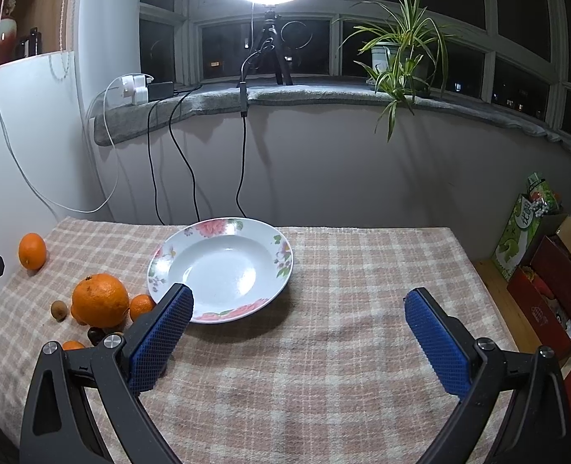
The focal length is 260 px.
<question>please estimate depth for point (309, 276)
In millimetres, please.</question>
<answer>313mm</answer>
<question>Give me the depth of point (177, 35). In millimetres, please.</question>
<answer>865mm</answer>
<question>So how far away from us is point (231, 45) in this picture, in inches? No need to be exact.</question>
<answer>39in</answer>
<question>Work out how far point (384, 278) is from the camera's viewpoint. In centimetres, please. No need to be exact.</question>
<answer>30cm</answer>
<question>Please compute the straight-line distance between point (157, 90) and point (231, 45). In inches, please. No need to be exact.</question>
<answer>31in</answer>
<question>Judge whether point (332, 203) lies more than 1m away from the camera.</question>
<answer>no</answer>
